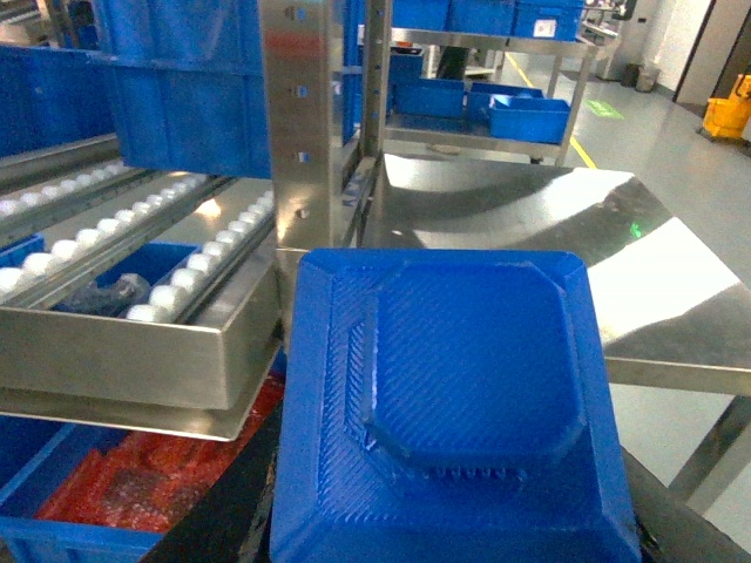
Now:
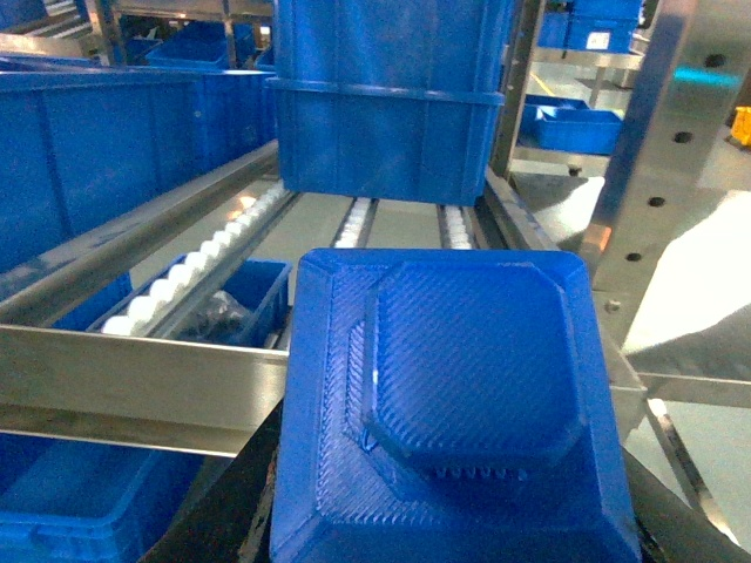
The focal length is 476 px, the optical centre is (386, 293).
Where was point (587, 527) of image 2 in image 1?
on the gripper
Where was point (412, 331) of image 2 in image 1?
moved
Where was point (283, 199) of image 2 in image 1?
[124, 176]
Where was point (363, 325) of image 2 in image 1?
moved
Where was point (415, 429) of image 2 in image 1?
moved
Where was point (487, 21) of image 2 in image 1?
out of view
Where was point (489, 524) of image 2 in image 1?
on the gripper
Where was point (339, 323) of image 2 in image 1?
moved
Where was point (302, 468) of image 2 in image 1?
on the gripper
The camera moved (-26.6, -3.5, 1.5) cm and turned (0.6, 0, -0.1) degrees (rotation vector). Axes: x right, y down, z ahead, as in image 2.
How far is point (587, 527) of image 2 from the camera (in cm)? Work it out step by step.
Match in image 1: it moves with the camera, so can't triangulate
Depth by eye ≈ 5.9 cm
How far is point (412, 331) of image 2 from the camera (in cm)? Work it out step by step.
Match in image 1: it moved, so can't triangulate
Depth by eye ≈ 6.3 cm
